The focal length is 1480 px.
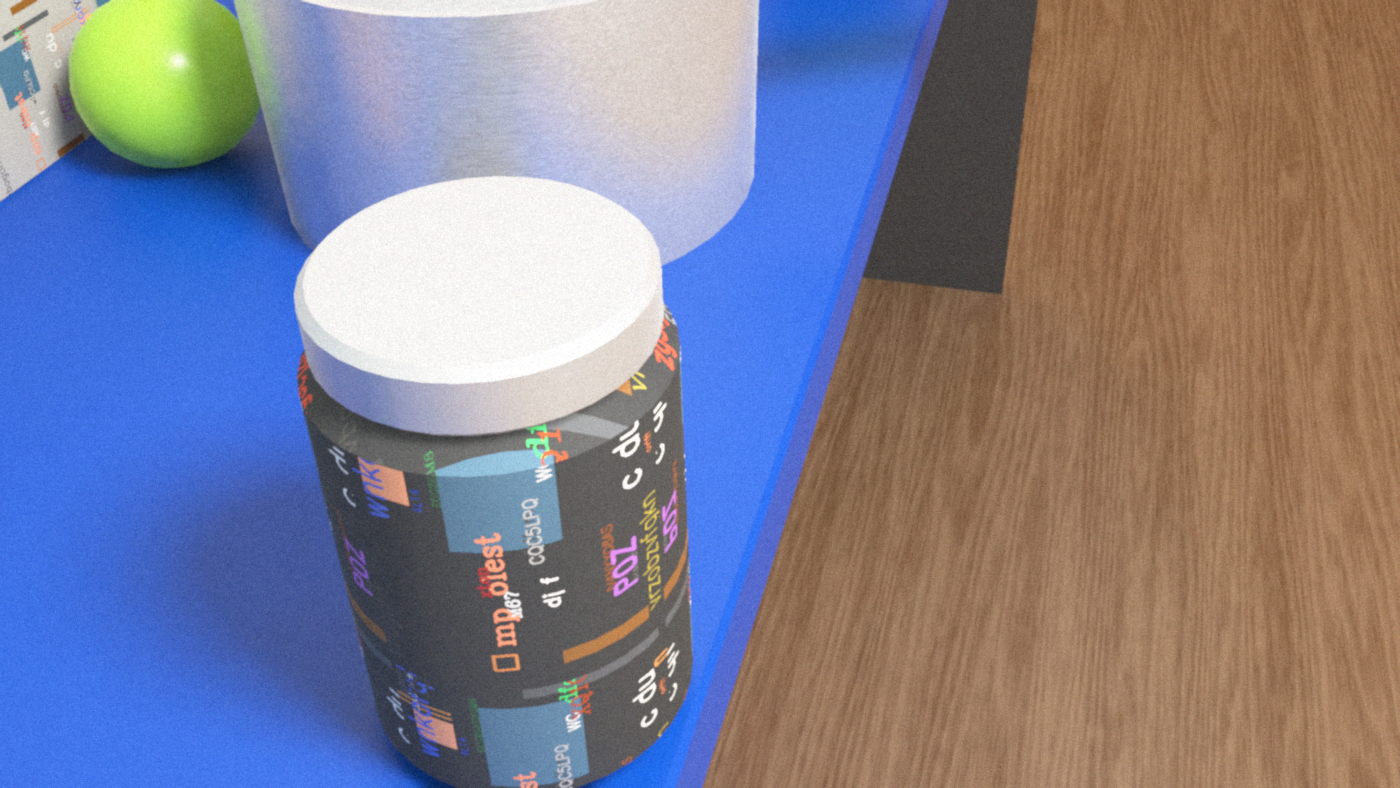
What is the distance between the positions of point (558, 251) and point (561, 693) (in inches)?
3.43

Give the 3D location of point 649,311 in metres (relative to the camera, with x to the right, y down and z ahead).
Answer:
(-0.009, -0.015, 0.262)

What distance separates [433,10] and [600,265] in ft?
1.089

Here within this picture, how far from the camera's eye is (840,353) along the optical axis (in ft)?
6.293

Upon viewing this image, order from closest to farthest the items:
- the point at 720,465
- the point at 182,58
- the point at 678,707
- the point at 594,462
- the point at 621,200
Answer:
the point at 594,462, the point at 678,707, the point at 720,465, the point at 621,200, the point at 182,58

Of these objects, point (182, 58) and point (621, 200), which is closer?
point (621, 200)

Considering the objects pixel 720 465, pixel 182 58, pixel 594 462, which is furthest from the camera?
pixel 182 58

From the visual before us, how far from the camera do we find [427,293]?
0.858 feet

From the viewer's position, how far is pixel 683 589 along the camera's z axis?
309 millimetres

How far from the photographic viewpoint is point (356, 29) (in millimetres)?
410

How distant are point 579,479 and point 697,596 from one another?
0.352ft

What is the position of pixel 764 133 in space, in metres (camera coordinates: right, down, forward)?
(0.024, -0.096, 0.543)

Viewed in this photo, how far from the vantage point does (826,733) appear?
1435 millimetres

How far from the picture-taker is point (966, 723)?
144.0 centimetres

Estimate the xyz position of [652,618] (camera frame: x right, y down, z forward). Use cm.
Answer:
(-1.0, 4.5, 29.6)

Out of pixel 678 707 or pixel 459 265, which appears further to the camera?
pixel 678 707

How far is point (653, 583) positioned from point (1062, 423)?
157.0 cm

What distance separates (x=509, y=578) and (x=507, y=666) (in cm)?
2.4

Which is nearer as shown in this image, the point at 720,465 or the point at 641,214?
the point at 720,465

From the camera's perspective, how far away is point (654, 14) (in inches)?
16.55

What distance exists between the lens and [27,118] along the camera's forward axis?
521mm

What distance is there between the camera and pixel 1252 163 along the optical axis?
2276mm
